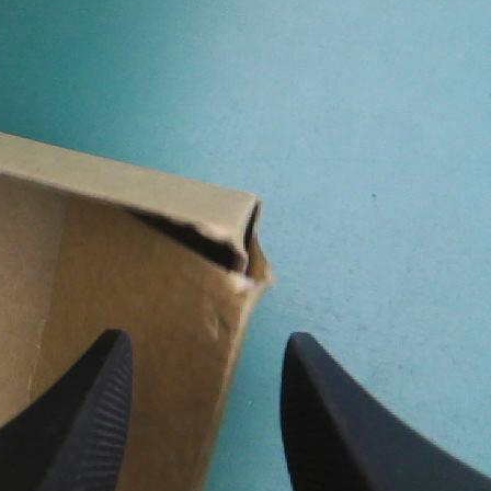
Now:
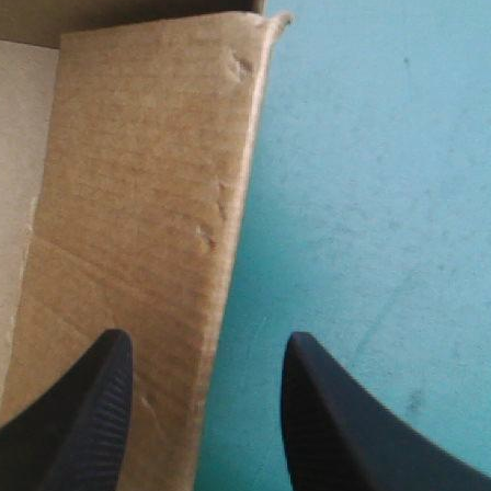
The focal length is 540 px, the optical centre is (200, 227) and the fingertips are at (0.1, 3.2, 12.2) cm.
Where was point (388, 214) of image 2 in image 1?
[357, 318]
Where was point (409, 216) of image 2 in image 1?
[375, 321]
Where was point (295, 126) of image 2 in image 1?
[283, 239]
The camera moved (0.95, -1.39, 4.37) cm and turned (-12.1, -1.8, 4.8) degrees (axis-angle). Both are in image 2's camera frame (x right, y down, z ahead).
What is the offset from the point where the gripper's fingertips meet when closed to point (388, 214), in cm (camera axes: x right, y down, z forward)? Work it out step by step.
In image 1: (357, 318)
Lens distortion: small
With the camera's turn undone = (357, 318) rotated by (12.1, 1.8, -4.8) degrees = (376, 189)
Shift in y = 189 - 214 = -25 px
Pixels from centre = 189 - 227 = -38 px
Depth = (focal length * move down - pixels from centre * move ahead) / shift = (540 * (-1.39) - (-38) * 4.37) / (-25) = (-750.6 - (-166.06)) / (-25) = -584.54 / (-25) = 23.4 cm
Right of the camera = (x - centre x) * depth / focal length = (388 - 200) * 23.4 / 540 = 8.1 cm
Down from the camera = (y - centre y) * depth / focal length = (214 - 227) * 23.4 / 540 = -0.6 cm
From the fingertips = (right, down, depth) - fingertips = (8.1, -0.6, 23.4) - (0.1, 3.2, 12.2) = (8.0, -3.8, 11.2) cm
Is that point where the fingertips would close? no
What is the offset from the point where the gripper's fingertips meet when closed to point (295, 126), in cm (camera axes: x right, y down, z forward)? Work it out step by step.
In image 1: (283, 239)
Lens distortion: small, but the shift is too small to rely on once the turn is undone
Depth ~ 22.6 cm
Right of the camera = (x - centre x) * depth / focal length = (295 - 200) * 22.6 / 540 = 4.0 cm
Down from the camera = (y - centre y) * depth / focal length = (126 - 227) * 22.6 / 540 = -4.2 cm
From the fingertips = (right, down, depth) - fingertips = (4.0, -4.2, 22.6) - (0.1, 3.2, 12.2) = (3.9, -7.4, 10.4) cm
Is that point where the fingertips would close? no
